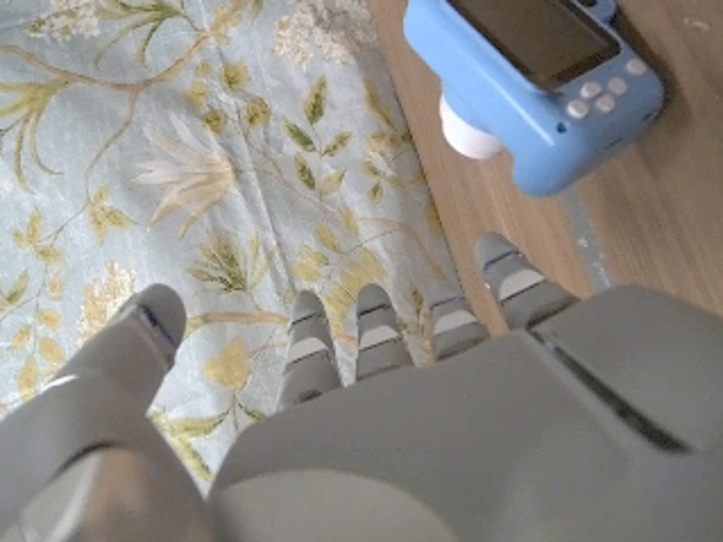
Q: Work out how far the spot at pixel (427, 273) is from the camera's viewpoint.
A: It's roughly 47.8 centimetres from the lens.
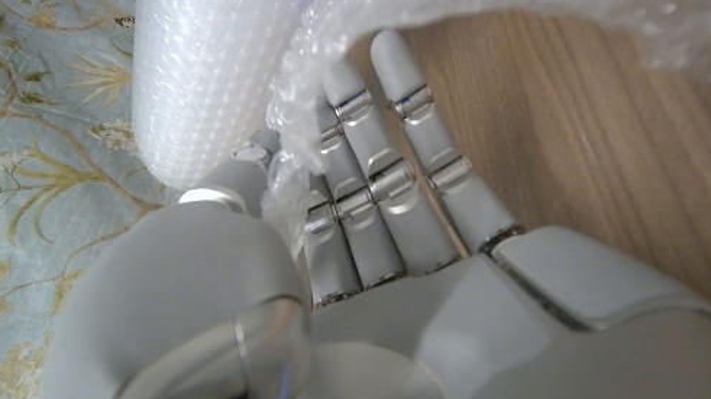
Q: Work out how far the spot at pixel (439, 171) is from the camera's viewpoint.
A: It's roughly 10.3 centimetres from the lens.
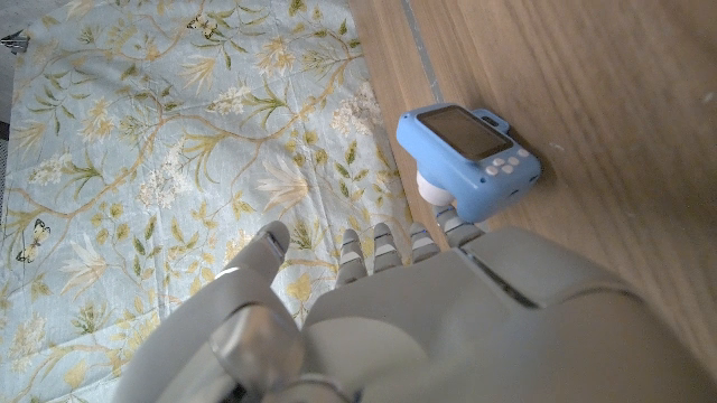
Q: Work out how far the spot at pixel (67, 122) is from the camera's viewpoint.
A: It's roughly 58.2 centimetres from the lens.
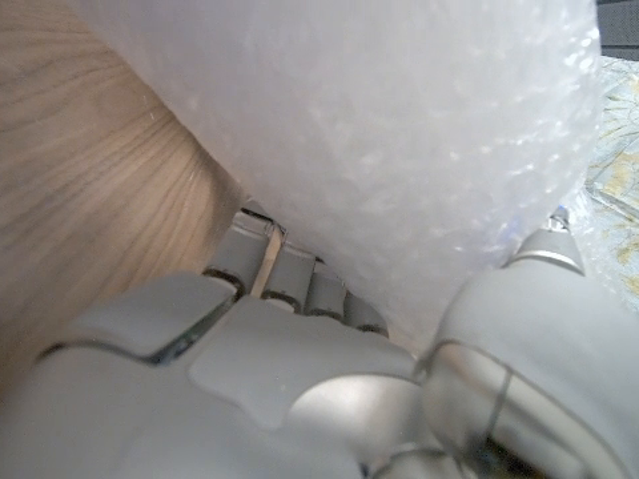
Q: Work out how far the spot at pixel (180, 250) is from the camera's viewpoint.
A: It's roughly 20.7 centimetres from the lens.
